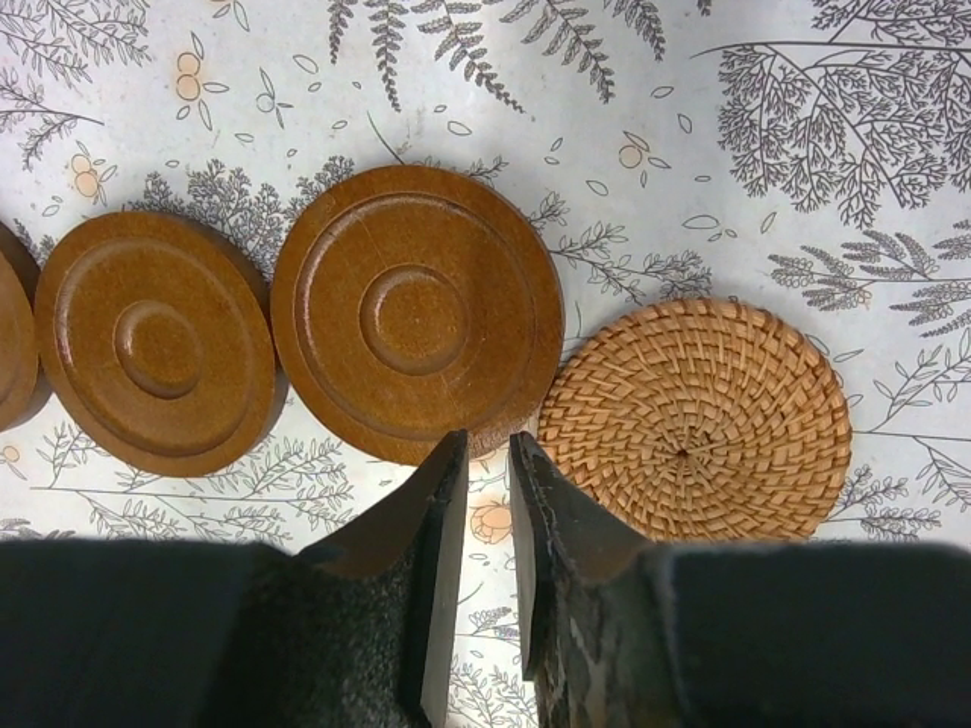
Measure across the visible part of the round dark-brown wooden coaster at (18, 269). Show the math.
Physical size ≈ 7.6 cm
Opposite edges: (19, 243), (19, 419)
Apparent size = 419 - 243 = 176 px
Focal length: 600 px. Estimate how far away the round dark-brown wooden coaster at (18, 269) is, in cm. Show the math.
Distance from the camera = focal length × physical size / apparent size = 600 × 7.6 / 176 = 25.9 cm
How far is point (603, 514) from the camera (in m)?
0.092
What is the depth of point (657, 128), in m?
0.191
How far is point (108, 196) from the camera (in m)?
0.234
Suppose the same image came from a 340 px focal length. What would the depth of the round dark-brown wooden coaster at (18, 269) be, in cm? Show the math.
Distance from the camera = focal length × physical size / apparent size = 340 × 7.6 / 176 = 14.7 cm
